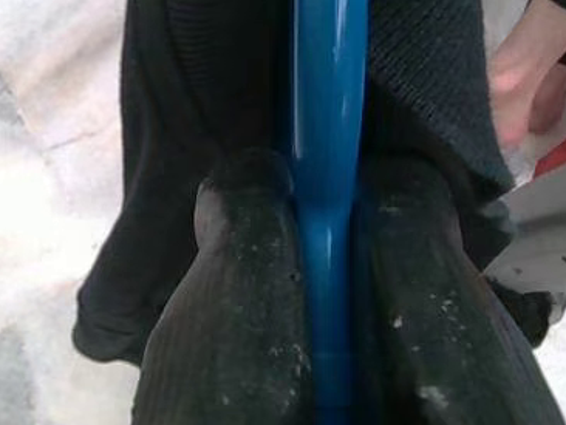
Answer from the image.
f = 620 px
### Could you estimate how far the surface at (424,8) is from the camera?
1. 4 cm 2. 9 cm 3. 13 cm 4. 6 cm
2. 9 cm

### Tell me the distance from the viewpoint to the blue bar at (328,96).
1. 2 cm 2. 1 cm 3. 4 cm 4. 8 cm
4. 8 cm

### What depth would a depth sensor at the camera report for the surface at (466,57)?
1. 20 cm 2. 10 cm
2. 10 cm

